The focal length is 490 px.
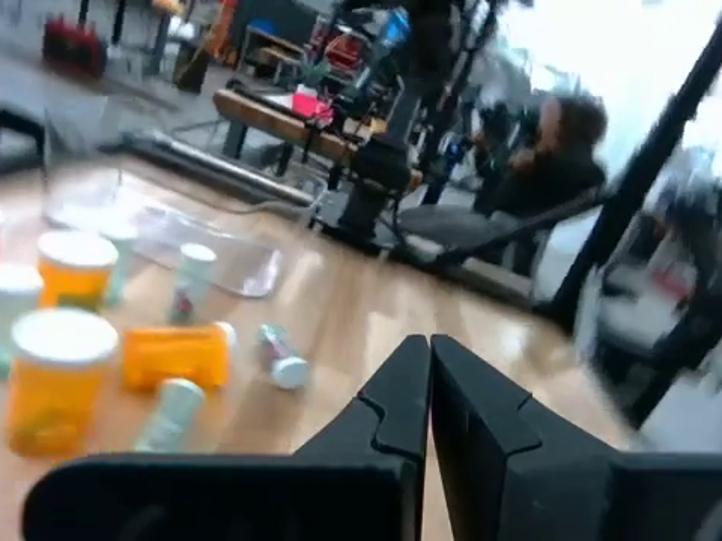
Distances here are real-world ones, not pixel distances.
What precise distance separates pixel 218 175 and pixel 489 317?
1.521 ft

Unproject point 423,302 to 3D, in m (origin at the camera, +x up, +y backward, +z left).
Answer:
(-0.044, -0.654, -0.085)

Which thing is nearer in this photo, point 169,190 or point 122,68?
point 169,190

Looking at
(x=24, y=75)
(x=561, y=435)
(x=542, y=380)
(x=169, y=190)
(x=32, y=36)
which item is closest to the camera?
(x=561, y=435)

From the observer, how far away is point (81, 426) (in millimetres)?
266

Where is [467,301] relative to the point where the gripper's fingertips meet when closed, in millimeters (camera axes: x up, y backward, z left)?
(-26, -617, -144)

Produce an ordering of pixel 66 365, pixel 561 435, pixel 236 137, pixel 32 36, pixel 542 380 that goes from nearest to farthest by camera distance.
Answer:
1. pixel 561 435
2. pixel 66 365
3. pixel 542 380
4. pixel 236 137
5. pixel 32 36

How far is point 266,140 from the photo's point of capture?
5.980 ft

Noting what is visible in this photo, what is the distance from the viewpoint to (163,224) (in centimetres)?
56.5

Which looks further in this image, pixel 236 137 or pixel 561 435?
pixel 236 137

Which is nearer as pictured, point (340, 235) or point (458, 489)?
point (458, 489)

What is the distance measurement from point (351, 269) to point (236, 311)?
231 millimetres

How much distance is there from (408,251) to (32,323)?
566 mm

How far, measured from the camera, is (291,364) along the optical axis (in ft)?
1.175

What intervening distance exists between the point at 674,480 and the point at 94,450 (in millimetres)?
307

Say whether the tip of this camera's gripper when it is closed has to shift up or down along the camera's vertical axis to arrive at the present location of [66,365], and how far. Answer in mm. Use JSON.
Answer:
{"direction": "down", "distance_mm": 26}

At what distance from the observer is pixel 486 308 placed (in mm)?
730

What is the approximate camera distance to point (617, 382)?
0.791 m

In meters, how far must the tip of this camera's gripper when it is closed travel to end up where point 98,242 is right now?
0.314

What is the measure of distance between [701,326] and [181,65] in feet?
17.603

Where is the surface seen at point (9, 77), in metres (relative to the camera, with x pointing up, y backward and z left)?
(1.454, -3.811, 2.631)

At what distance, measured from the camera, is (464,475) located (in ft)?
0.252

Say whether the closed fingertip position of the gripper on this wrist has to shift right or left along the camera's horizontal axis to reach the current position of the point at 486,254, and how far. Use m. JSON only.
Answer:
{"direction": "right", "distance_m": 0.179}

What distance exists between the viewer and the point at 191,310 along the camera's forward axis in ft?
1.382

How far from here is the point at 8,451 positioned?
0.257 metres

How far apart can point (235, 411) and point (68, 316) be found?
0.126 meters

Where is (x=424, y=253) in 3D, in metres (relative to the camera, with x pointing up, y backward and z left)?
(0.028, -0.777, -0.104)
